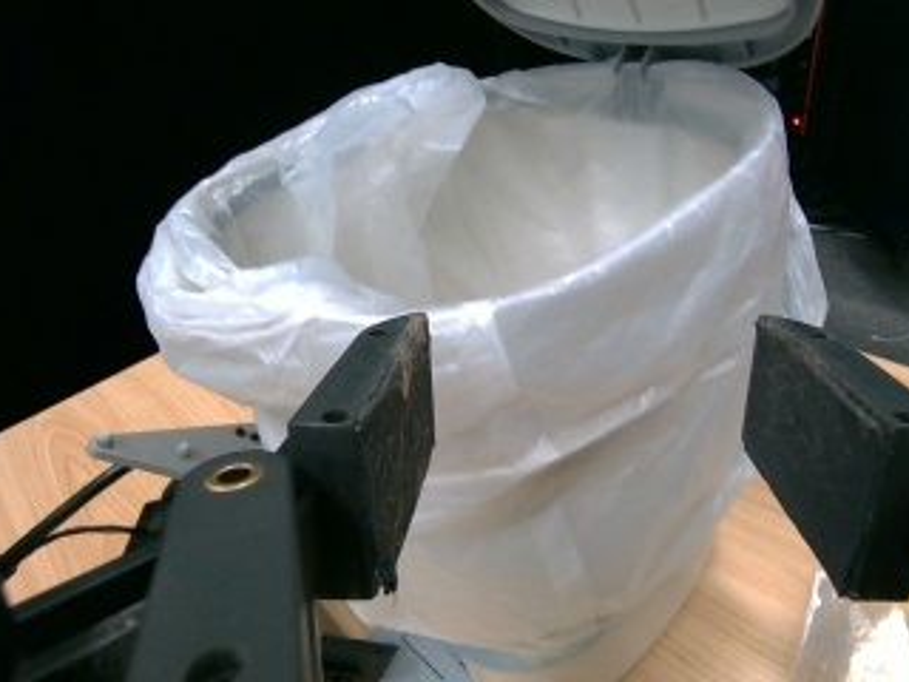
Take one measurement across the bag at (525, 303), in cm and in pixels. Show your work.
True span ≈ 24.1 cm
Opposite edges: (361, 88), (709, 544)
Apparent span = √((709 - 361)² + (544 - 88)²) = 574 px
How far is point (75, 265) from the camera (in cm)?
79.2
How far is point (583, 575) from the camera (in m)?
0.198
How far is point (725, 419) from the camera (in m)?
0.199
